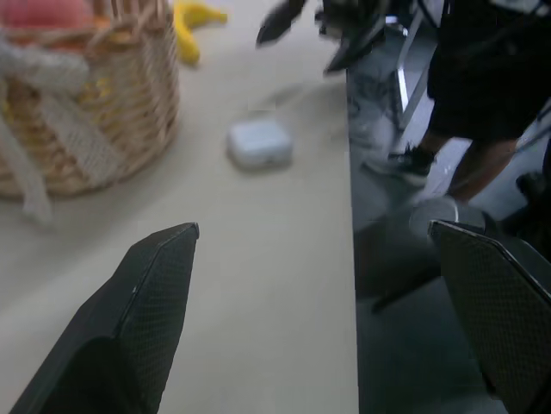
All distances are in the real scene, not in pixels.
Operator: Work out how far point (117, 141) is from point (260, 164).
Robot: 4.6 inches
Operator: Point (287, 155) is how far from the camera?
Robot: 11.8 inches
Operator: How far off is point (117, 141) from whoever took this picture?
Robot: 8.4 inches
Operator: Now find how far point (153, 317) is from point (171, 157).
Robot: 9.0 inches
